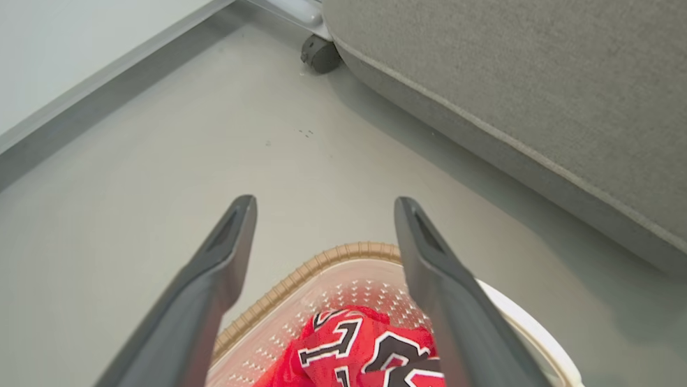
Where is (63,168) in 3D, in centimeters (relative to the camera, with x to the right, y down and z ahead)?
(-39.1, -3.5, 44.2)

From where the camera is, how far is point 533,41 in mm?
255

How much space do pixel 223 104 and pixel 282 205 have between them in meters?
0.20

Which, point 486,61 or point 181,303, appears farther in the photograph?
point 486,61

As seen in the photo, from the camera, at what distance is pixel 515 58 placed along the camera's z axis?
0.27 m

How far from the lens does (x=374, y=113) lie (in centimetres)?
49.5

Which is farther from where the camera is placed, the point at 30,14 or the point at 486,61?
the point at 30,14

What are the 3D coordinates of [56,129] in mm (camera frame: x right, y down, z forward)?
(-434, -97, 475)

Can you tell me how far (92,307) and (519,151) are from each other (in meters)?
0.47

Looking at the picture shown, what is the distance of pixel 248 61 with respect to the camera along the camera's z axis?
1.794 ft

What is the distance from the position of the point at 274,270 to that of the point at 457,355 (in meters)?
0.33

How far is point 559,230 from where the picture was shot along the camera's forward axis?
0.41 m

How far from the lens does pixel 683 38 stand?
0.20 meters

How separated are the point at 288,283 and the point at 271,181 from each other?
231 mm

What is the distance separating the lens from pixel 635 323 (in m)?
0.36

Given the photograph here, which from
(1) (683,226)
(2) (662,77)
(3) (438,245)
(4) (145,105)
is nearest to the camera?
(3) (438,245)

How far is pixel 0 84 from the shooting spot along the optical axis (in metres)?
0.34

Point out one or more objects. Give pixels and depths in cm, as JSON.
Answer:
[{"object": "small wheel", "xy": [319, 54], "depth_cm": 51.0}, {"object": "jersey", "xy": [371, 381], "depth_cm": 22.1}]
